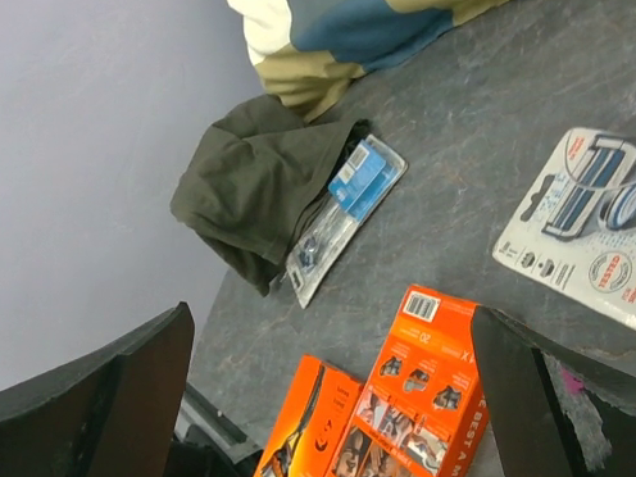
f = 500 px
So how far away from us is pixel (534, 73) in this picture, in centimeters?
41.5 cm
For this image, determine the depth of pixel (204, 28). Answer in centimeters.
89.8 cm
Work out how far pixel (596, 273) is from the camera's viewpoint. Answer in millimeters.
269 mm
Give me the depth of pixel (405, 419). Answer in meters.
0.334 m
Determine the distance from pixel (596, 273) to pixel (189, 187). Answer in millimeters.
486 mm
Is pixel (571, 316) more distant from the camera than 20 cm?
yes
